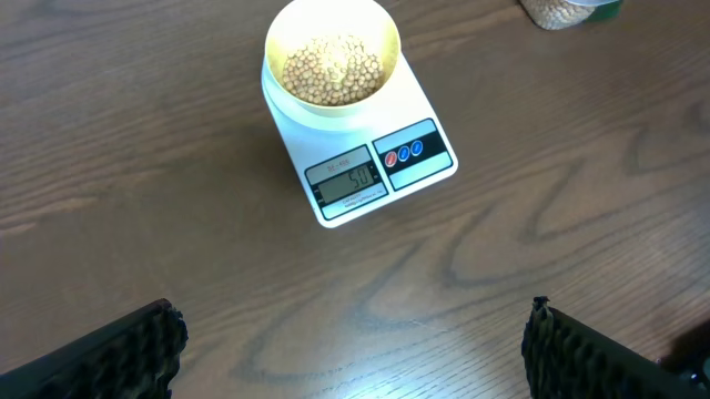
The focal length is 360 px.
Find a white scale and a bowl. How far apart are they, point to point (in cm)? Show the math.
White scale: at (371, 155), depth ≈ 35.6 cm
Bowl: at (308, 20), depth ≈ 34.3 cm
Difference in the image plane ≈ 14.2 cm
Depth difference = 35.6 - 34.3 = 1.3 cm
Total distance = sqrt(difference in the image plane^2 + depth difference^2) = sqrt(14.2^2 + 1.3^2) = 14.3 cm
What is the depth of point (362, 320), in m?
0.338
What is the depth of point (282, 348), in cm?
33.1
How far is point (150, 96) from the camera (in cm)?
38.9
